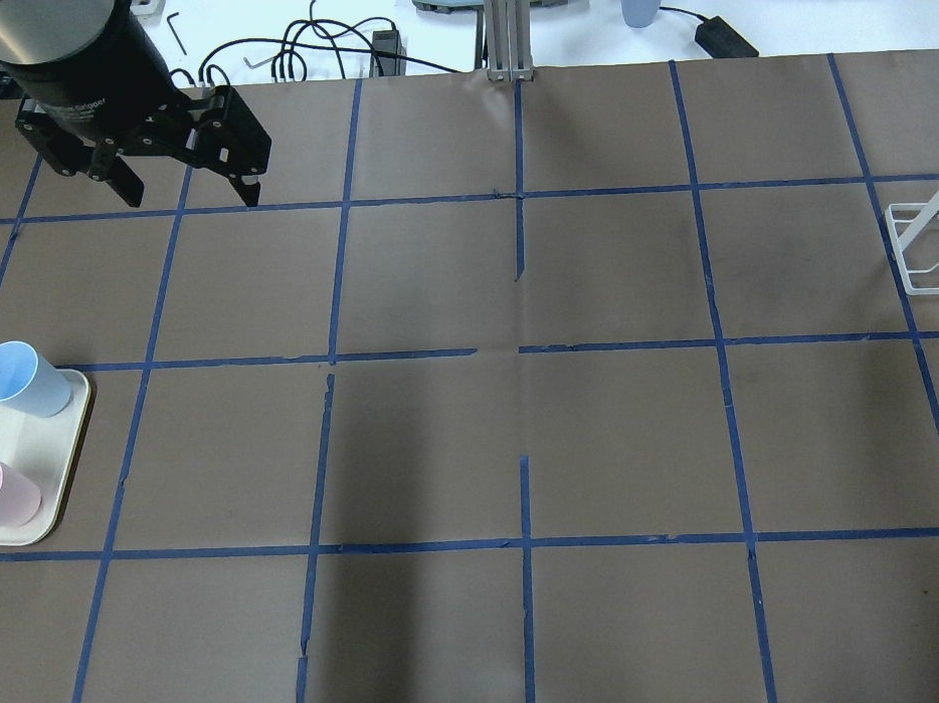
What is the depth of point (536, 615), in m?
0.750
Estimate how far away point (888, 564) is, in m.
0.756
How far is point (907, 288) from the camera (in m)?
0.885
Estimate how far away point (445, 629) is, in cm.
74.9
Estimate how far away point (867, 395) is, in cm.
83.2
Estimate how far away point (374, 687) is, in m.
0.734
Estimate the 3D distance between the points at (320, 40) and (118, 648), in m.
0.968
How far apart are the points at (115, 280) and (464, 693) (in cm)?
71.0
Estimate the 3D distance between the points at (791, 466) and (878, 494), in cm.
9.5
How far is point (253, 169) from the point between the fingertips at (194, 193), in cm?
8.4
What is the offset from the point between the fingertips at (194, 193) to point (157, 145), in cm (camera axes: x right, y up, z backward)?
1.4, 1.0, 8.6
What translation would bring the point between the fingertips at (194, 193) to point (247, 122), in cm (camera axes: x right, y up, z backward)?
6.8, 3.0, 7.3
